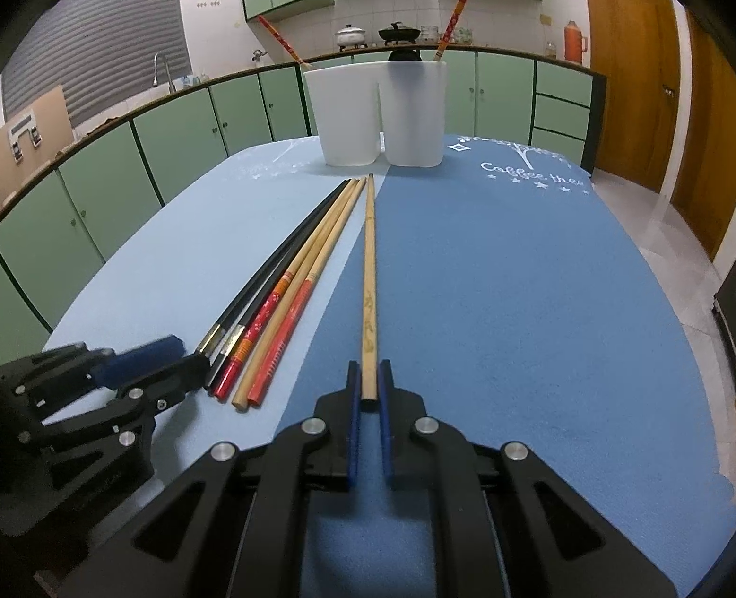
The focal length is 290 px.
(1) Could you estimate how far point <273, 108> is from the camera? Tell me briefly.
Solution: Close to 162.6 centimeters.
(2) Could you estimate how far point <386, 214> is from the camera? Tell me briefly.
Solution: Close to 22.4 centimeters.
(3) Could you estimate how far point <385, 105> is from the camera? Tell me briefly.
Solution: Close to 25.4 centimeters.
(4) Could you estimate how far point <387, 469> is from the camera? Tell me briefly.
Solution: Close to 7.1 centimeters.
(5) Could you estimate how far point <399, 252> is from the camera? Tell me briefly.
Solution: Close to 18.8 centimeters.
